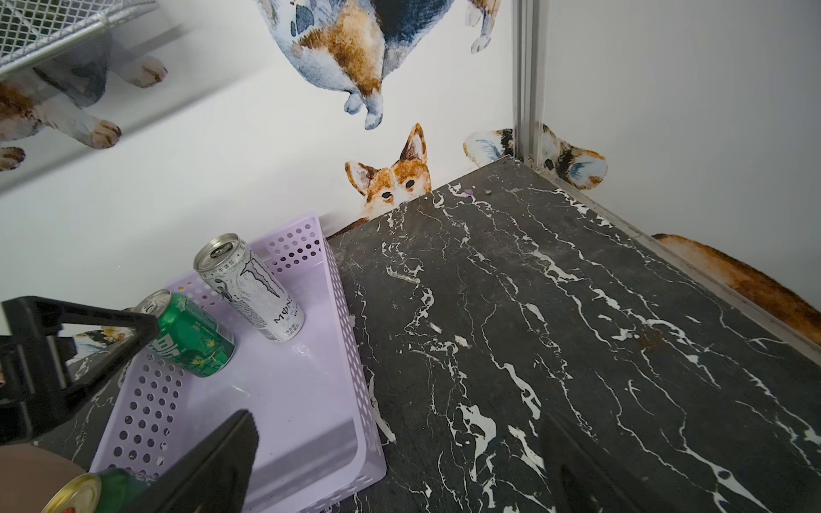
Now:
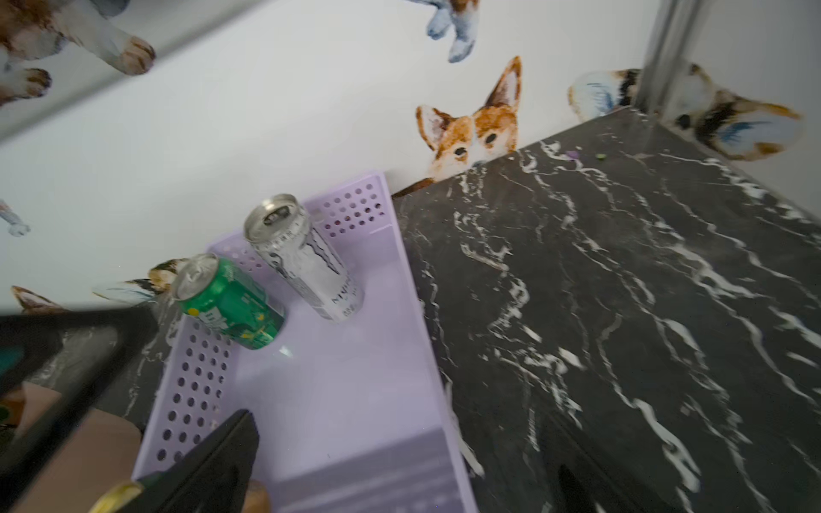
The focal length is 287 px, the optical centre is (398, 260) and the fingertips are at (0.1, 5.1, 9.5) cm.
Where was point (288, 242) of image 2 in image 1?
[230, 269]
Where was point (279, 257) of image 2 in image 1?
[223, 283]
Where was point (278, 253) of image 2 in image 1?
[222, 279]
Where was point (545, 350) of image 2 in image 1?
[444, 339]
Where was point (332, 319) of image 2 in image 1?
[276, 340]
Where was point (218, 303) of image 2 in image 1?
[170, 330]
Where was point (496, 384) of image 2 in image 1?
[408, 370]
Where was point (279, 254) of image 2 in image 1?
[223, 280]
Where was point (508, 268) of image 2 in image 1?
[420, 281]
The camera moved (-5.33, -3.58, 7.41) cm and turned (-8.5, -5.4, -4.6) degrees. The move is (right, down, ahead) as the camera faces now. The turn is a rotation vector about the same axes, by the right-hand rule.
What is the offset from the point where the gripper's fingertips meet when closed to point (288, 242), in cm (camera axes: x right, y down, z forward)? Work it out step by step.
Same point in image 1: (230, 269)
Lens distortion: small, but non-square pixels can throw off triangulation
Depth by eye: about 24.4 cm
Right of the camera = (x - centre x) * depth / focal length = (288 - 398) * 24.4 / 287 = -9.4 cm
Down from the camera = (y - centre y) * depth / focal length = (242 - 260) * 24.4 / 287 = -1.5 cm
Offset = (right, down, depth) - fingertips = (-9.4, -1.5, 24.4) - (0.1, 5.1, 9.5) = (-9.5, -6.6, 14.9) cm
Between the fingers? no
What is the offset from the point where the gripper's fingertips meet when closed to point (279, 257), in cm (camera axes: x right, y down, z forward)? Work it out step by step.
Same point in image 1: (223, 283)
Lens distortion: small, but non-square pixels can throw off triangulation
Depth by eye: about 25.0 cm
Right of the camera = (x - centre x) * depth / focal length = (279 - 398) * 25.0 / 287 = -10.4 cm
Down from the camera = (y - centre y) * depth / focal length = (257 - 260) * 25.0 / 287 = -0.3 cm
Offset = (right, down, depth) - fingertips = (-10.4, -0.3, 25.0) - (0.1, 5.1, 9.5) = (-10.5, -5.4, 15.5) cm
Between the fingers? no
